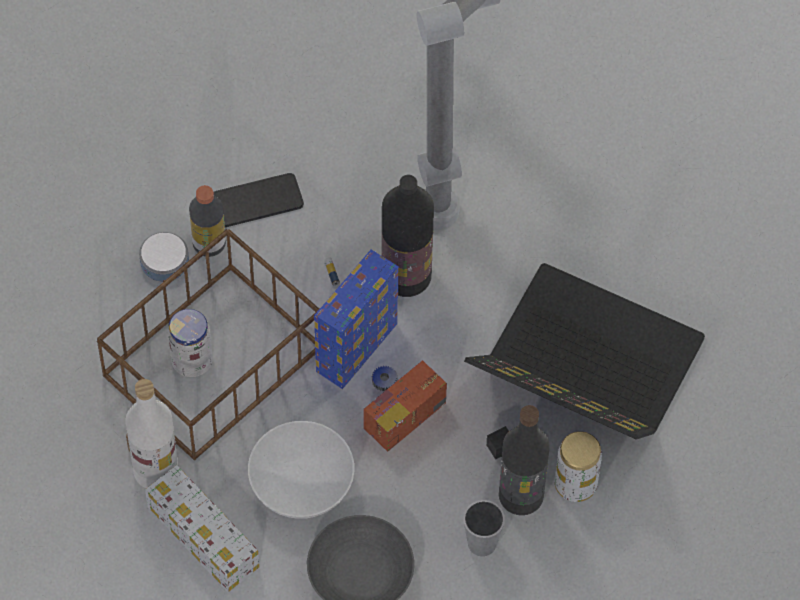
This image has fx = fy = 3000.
real distance the can at column 163, row 255 to the bottle at column 524, row 465 ... 79cm
the can at column 163, row 255 distance from viewpoint ... 520cm
depth of the bottle at column 524, row 465 ... 484cm
point column 316, row 514 observed depth ... 494cm
range to the box at column 405, row 405 ... 502cm
